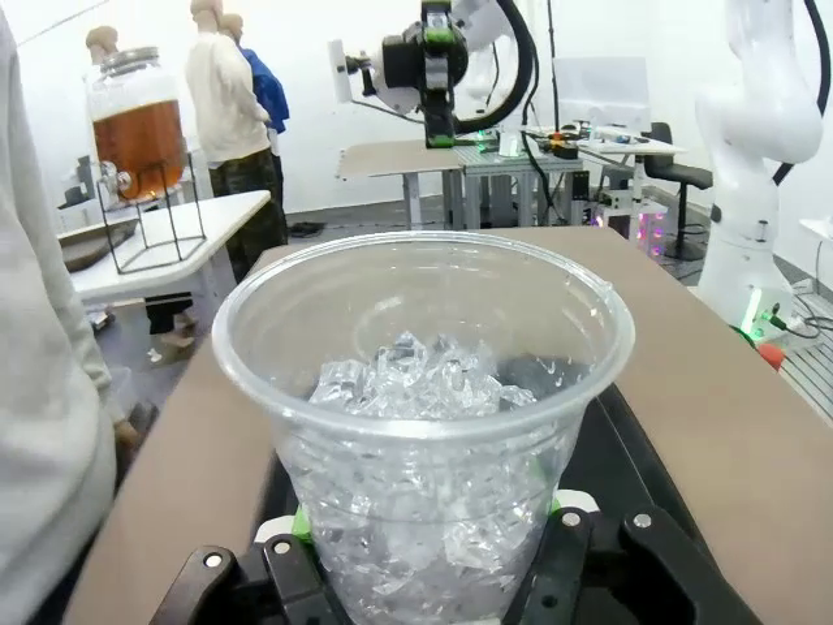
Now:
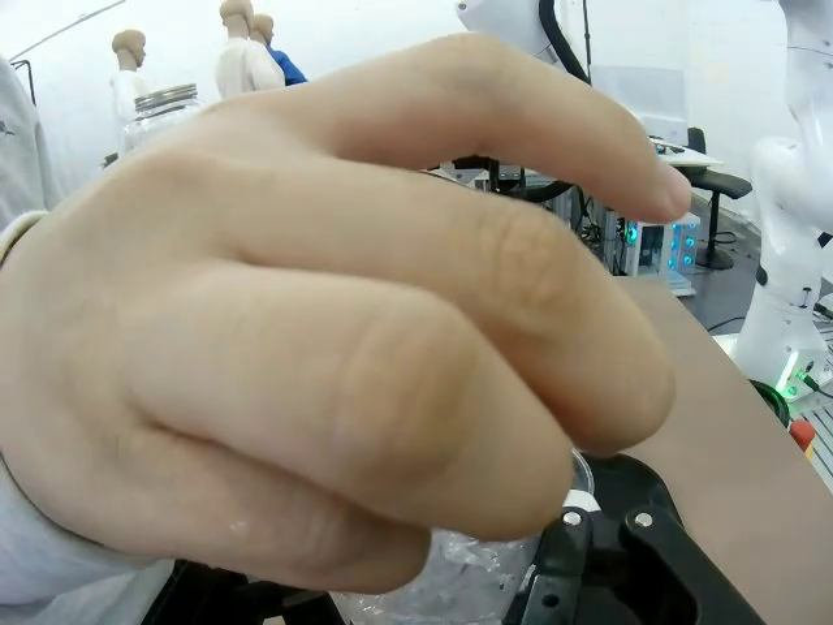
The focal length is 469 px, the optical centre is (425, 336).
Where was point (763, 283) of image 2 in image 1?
[718, 220]
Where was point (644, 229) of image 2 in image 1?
[611, 219]
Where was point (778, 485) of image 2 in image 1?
[747, 390]
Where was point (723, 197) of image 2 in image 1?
[690, 188]
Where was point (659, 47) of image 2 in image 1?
[626, 46]
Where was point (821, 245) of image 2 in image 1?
[776, 183]
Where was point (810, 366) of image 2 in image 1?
[776, 308]
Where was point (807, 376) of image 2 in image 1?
[774, 317]
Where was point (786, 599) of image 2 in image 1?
[772, 500]
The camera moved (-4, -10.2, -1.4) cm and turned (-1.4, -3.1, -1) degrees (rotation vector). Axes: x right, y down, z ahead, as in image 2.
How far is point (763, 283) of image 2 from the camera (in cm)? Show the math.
In image 1: (718, 220)
Lens distortion: too large to triangulate
Depth by eye ≈ 59.9 cm
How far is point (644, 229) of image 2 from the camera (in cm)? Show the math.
In image 1: (611, 219)
Lens distortion: too large to triangulate
Depth by eye ≈ 234.7 cm
